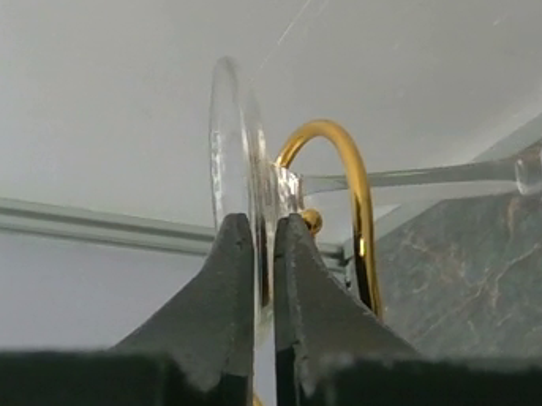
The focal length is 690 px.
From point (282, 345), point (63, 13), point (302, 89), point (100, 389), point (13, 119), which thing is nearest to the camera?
point (100, 389)

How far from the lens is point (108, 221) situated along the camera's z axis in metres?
0.792

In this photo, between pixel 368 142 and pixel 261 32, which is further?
pixel 368 142

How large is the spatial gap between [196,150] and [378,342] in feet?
1.914

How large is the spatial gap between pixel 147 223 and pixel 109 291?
0.088 metres

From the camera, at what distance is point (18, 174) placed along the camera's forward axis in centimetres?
69.4

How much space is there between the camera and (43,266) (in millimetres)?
771

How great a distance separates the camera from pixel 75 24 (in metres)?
0.476

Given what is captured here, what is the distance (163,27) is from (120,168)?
0.236 m

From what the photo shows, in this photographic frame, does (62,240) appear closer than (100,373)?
No

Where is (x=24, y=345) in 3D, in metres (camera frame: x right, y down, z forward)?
(-0.261, 0.149, 0.736)

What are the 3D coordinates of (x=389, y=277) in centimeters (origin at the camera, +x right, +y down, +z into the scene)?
(12.9, 8.0, 75.2)

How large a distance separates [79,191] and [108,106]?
189 millimetres

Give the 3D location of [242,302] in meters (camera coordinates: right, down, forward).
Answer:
(-0.004, 0.014, 0.097)

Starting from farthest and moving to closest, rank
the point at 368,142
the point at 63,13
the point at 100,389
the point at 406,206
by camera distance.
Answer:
the point at 406,206 → the point at 368,142 → the point at 63,13 → the point at 100,389

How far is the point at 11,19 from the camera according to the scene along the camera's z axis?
470 millimetres

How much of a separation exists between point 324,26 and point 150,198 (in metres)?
0.344

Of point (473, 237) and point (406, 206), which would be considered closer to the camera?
point (473, 237)

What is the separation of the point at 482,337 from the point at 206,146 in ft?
0.990

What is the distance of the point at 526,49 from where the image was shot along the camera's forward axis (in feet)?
1.660

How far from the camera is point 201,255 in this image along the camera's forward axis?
2.787 ft

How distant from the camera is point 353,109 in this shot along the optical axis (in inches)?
23.10

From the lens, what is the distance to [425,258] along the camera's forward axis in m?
0.694
